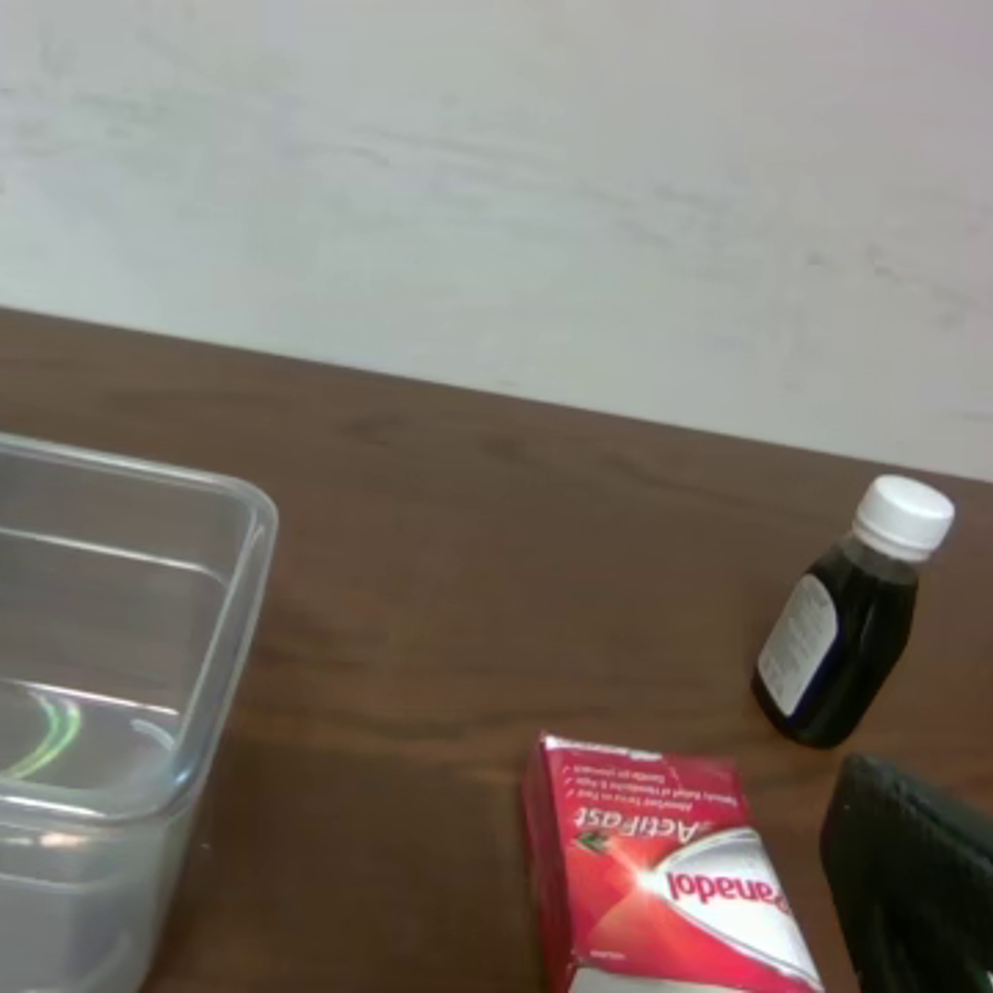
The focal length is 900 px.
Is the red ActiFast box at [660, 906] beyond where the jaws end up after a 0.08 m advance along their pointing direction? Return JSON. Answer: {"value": true}
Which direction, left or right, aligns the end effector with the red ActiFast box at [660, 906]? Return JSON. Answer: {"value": "right"}
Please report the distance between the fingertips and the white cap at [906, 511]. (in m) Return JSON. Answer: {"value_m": 0.303}
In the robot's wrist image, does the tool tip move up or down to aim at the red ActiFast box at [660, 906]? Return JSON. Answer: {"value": "down"}
